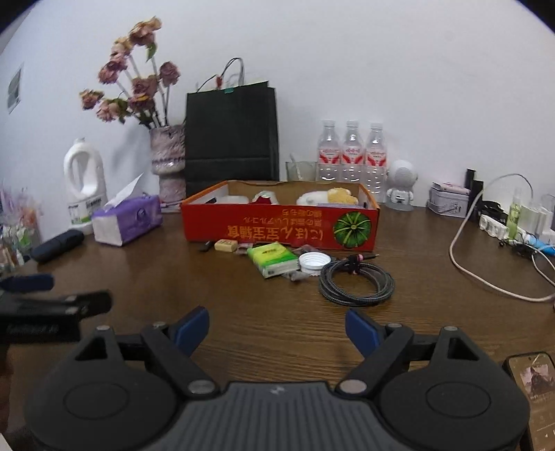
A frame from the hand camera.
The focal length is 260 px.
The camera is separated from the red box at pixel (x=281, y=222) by thirty-nine centimetres.
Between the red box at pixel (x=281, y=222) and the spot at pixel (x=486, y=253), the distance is thirty-nine centimetres.
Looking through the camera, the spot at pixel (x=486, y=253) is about thirty-seven centimetres away.
